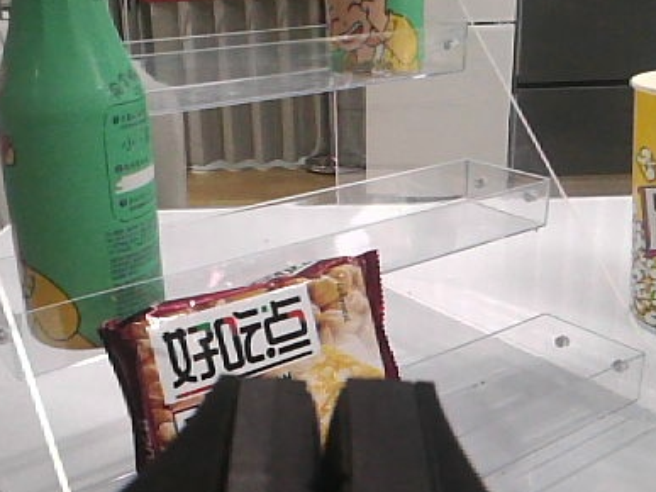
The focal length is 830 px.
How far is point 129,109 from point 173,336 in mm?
100

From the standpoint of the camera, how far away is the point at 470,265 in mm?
754

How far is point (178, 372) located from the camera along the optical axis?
1.154 ft

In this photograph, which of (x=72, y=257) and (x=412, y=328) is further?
(x=412, y=328)

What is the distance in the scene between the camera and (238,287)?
0.38 m

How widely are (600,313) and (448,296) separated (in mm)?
120

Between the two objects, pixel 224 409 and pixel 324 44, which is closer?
pixel 224 409

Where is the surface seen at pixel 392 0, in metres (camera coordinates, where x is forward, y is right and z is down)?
(0.522, 0.040, -0.153)

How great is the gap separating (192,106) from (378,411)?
378mm

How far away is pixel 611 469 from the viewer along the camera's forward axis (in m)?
0.46

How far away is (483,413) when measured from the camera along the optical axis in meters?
0.51

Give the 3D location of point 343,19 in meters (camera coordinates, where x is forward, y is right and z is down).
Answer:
(0.531, 0.010, -0.144)

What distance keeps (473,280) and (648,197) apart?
0.587 ft

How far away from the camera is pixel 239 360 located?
0.37 m

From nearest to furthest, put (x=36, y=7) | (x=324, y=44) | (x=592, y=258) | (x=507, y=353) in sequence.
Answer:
(x=36, y=7), (x=324, y=44), (x=507, y=353), (x=592, y=258)

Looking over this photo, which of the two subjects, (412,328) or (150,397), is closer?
(150,397)

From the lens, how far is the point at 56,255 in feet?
1.20

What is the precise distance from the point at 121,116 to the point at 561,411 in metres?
0.32

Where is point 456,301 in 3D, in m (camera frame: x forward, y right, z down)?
(0.677, 0.105, 0.045)

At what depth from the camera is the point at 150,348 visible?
34.6 centimetres

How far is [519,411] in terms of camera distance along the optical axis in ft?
1.68

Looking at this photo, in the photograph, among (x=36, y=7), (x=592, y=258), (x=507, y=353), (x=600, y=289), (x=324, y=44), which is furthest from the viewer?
(x=592, y=258)

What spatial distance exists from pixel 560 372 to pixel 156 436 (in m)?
0.31
